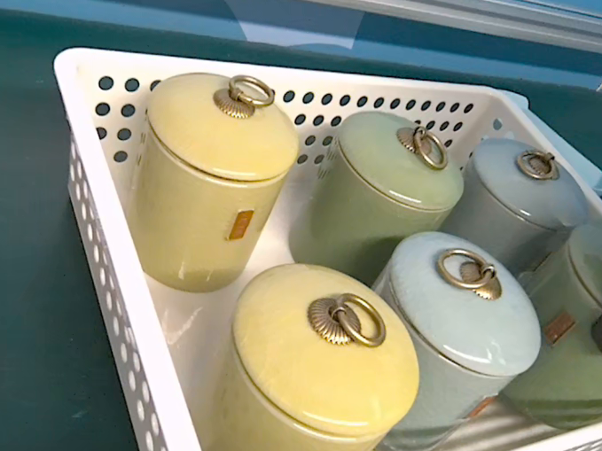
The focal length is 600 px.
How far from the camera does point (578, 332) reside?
1.010 feet

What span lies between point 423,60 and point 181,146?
45.2 centimetres

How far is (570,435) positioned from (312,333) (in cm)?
13.3

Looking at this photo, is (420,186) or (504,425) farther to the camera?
(504,425)

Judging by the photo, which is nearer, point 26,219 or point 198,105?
point 198,105

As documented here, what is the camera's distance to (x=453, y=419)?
0.28 meters

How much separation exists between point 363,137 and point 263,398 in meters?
0.17

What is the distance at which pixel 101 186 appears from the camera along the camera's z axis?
24.4 cm

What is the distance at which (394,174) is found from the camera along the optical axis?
1.066ft

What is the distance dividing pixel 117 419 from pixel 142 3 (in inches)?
14.11

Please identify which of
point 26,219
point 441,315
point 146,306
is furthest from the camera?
point 26,219

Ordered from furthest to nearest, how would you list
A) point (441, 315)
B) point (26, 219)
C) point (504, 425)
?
point (504, 425)
point (26, 219)
point (441, 315)

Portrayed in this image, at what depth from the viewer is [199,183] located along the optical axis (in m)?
0.28

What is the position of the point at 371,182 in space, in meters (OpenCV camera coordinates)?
(0.036, -0.019, 0.324)

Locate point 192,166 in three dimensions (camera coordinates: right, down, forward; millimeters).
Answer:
(-52, -24, 278)

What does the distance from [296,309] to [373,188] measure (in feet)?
0.38

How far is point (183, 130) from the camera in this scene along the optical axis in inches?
11.09

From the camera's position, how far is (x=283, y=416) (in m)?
0.21

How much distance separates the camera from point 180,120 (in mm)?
284

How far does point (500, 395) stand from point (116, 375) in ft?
0.75

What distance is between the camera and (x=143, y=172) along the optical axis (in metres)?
0.30

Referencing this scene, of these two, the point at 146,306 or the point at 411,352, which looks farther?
the point at 411,352

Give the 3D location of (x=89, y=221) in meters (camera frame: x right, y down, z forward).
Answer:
(-0.110, -0.001, 0.298)
